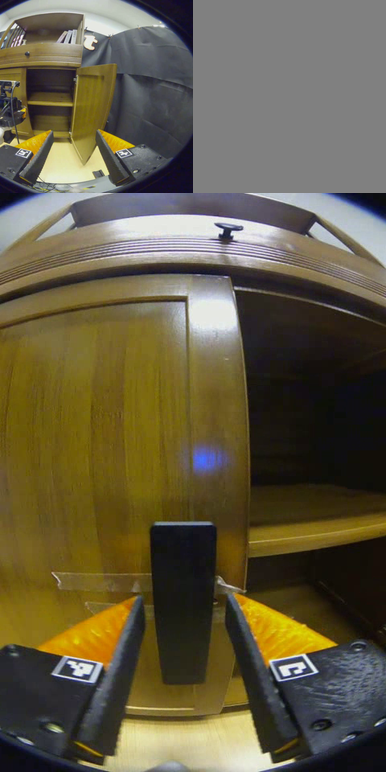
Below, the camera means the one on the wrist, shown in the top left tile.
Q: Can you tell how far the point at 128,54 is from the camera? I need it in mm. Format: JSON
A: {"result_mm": 804}
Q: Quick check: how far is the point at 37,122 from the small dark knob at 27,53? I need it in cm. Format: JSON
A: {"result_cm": 62.3}
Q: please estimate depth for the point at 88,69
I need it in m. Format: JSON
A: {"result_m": 0.280}
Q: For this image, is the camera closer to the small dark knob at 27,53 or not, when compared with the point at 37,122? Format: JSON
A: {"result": true}
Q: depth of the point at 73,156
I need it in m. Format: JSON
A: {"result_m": 0.418}
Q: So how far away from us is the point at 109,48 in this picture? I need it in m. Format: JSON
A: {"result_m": 1.075}
